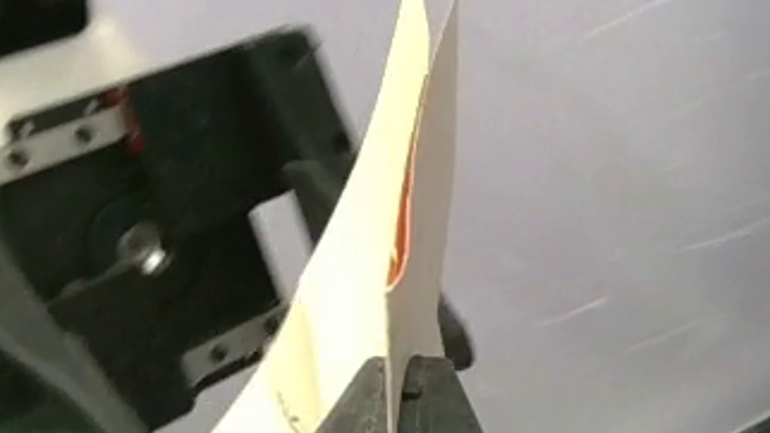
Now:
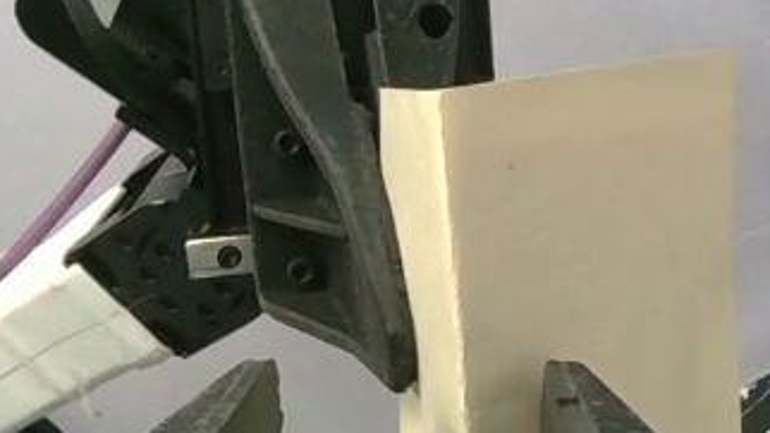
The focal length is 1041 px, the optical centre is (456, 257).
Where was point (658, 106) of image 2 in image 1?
moved
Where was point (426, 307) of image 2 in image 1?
moved
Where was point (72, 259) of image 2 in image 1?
moved
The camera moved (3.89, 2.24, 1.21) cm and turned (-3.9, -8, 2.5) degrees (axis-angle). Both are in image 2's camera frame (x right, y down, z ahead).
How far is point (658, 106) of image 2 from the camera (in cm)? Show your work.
In image 1: it moved, so can't triangulate
Depth ≈ 15.2 cm
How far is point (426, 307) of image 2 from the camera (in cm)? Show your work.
In image 1: it moved, so can't triangulate
Depth ≈ 16.6 cm
